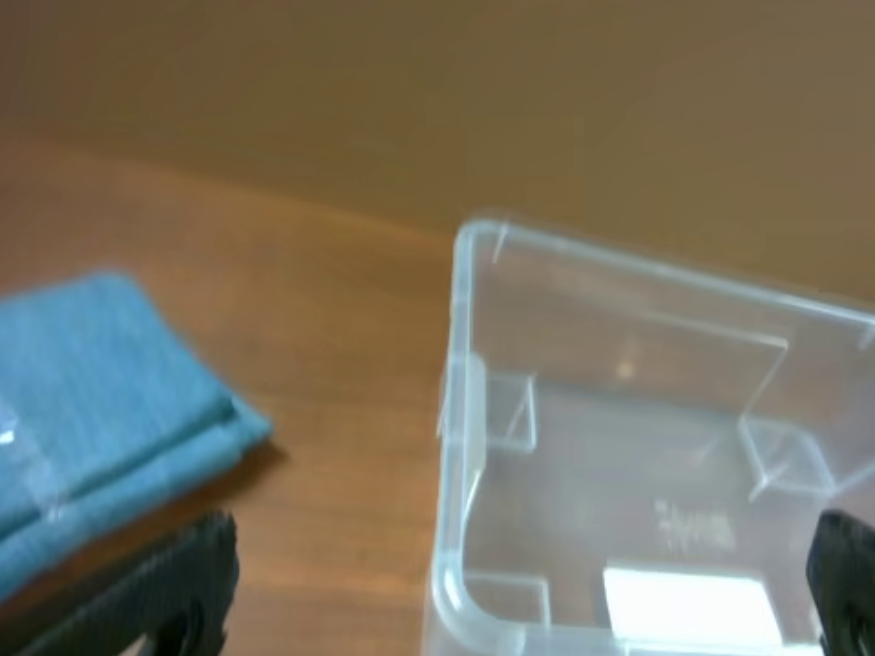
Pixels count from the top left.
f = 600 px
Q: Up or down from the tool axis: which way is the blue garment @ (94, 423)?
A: down
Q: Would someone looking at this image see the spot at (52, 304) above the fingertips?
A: yes
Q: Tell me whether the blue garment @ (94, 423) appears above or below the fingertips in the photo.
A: above
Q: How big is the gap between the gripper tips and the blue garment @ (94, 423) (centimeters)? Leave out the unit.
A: 32.3
